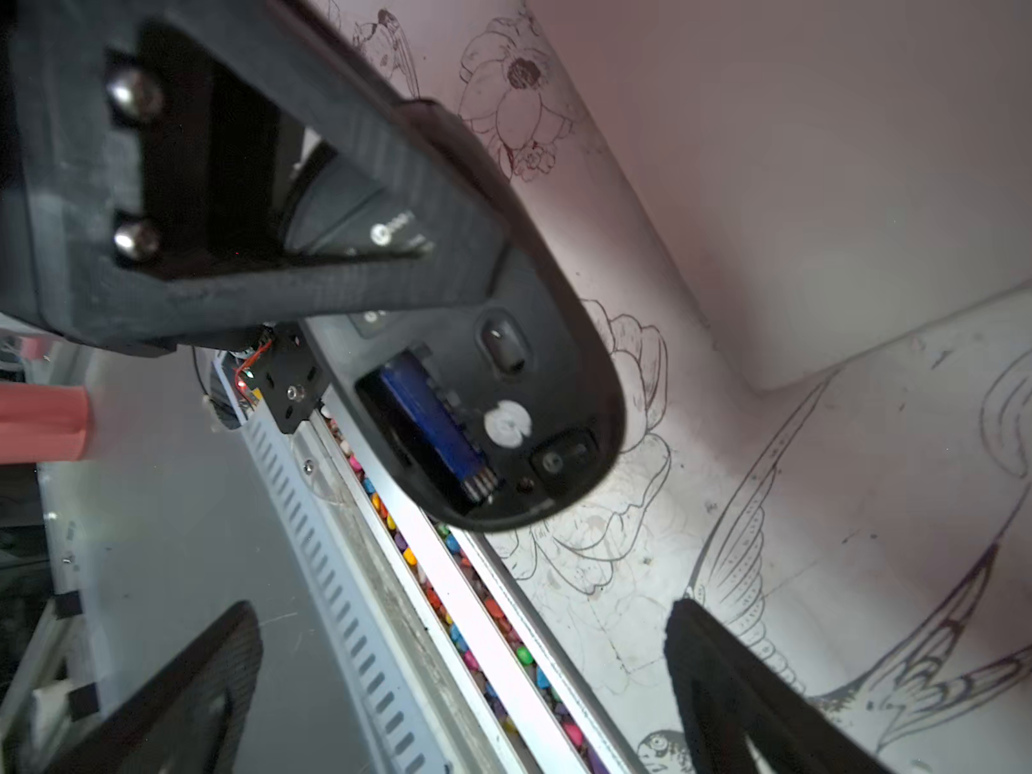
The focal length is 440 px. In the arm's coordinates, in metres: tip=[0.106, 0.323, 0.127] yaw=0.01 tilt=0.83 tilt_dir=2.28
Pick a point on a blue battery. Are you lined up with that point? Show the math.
Blue battery: pixel (431, 428)
Where the gripper would land if it went straight down: (622, 536)
Offset right in the picture ≈ -0.006 m
Offset up in the picture ≈ 0.040 m
Picture right, in the arm's axes = (cos(yaw), sin(yaw)) = (cos(0.01), sin(0.01)) = (1.000, 0.010)
Picture up, in the arm's axes = (-sin(yaw), cos(yaw)) = (-0.010, 1.000)
Move = offset right × picture right + offset up × picture up = -0.006 × (1.000, 0.010) + 0.040 × (-0.010, 1.000) = (-0.006, 0.040) m
Target = tip + move = (0.106, 0.323) + (-0.006, 0.040) = (0.100, 0.363) m
Length of the move = √((-0.006)² + 0.040²) = 0.040 m
Lined up (within 0.02 m)? 0.040 ≥ 0.02, so no
